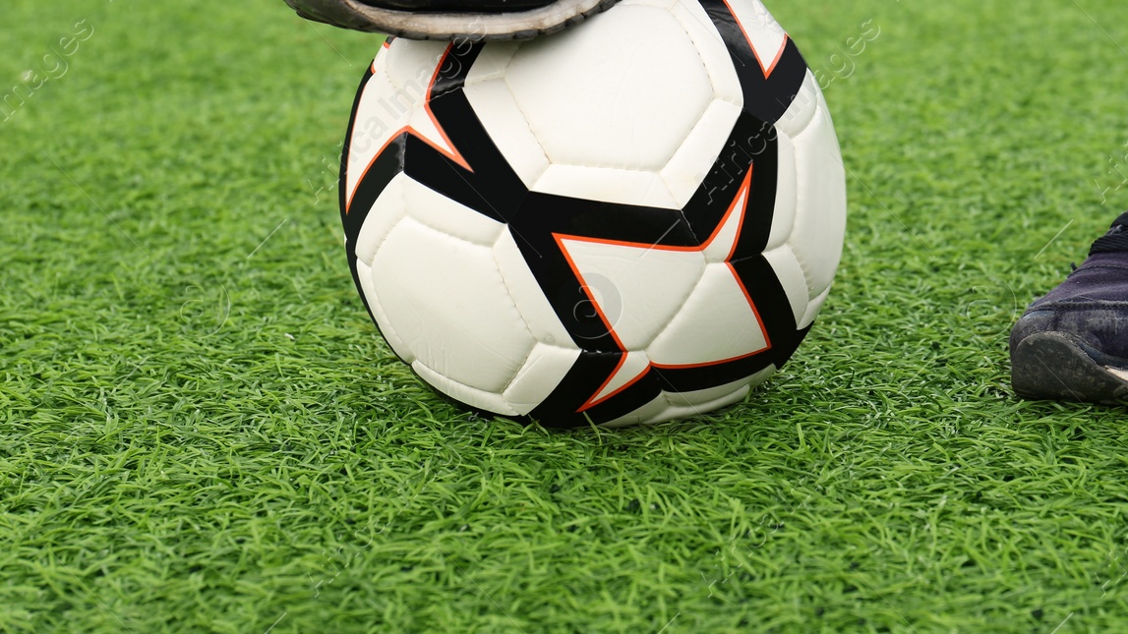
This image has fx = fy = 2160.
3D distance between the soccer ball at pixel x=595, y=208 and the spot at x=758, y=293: 3.3 in
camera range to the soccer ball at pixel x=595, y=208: 36.5 in
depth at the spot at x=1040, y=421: 37.8 in
